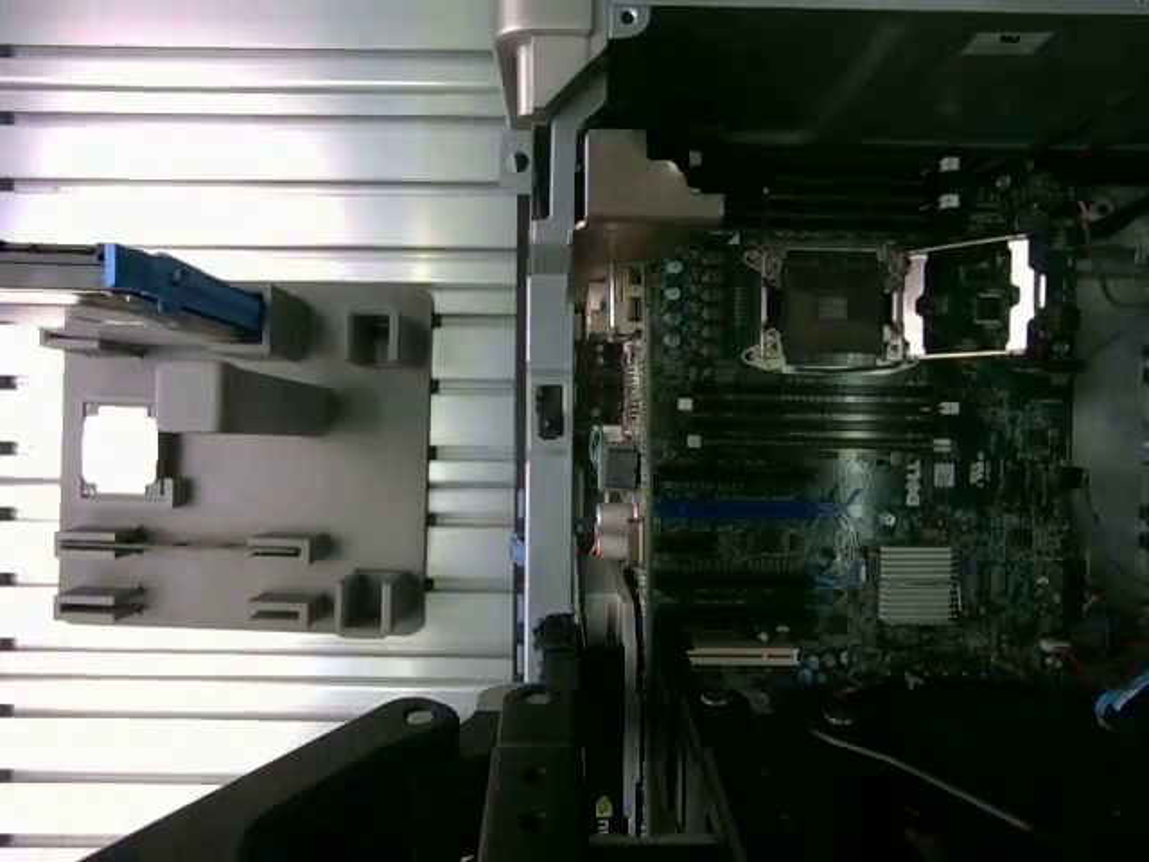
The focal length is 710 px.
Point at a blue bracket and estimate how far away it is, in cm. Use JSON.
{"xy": [157, 279], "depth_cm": 28.1}
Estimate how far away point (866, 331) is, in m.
0.403
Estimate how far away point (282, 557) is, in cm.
39.6
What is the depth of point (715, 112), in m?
0.372
